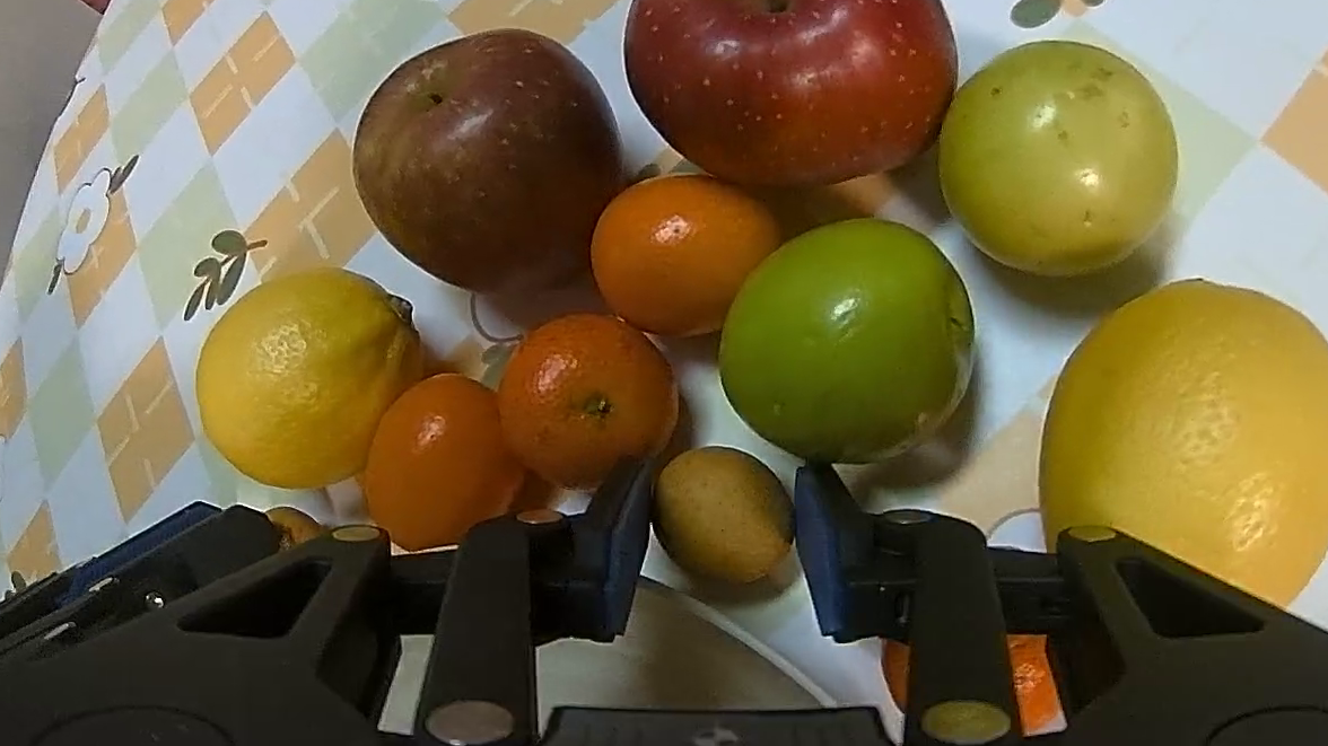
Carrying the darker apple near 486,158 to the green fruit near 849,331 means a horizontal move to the right in the frame.
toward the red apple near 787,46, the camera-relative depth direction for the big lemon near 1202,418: farther
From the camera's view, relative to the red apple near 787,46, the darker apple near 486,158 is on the left.
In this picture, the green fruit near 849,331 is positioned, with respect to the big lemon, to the left.
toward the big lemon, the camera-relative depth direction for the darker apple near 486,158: closer
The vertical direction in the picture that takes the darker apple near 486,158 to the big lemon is down.
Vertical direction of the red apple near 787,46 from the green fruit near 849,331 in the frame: up
